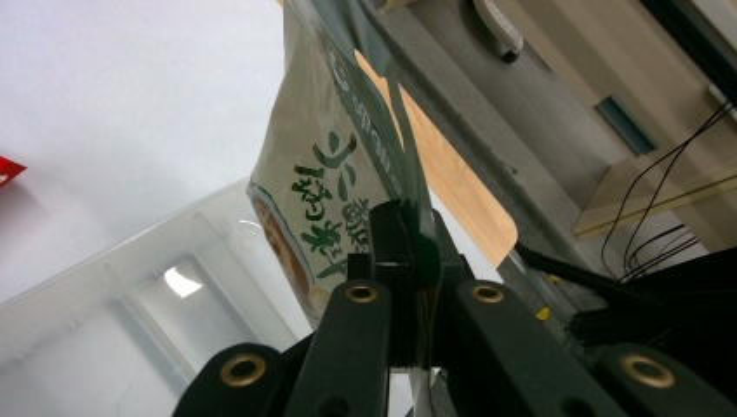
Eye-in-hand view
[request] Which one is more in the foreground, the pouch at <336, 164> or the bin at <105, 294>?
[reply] the pouch
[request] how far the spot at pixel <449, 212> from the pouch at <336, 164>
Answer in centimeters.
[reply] 27 cm
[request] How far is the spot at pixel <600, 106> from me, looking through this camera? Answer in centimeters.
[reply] 117 cm
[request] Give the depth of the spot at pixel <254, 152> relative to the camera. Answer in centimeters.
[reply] 31 cm
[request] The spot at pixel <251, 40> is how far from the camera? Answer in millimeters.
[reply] 360 mm
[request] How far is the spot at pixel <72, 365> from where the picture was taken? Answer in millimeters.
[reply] 211 mm
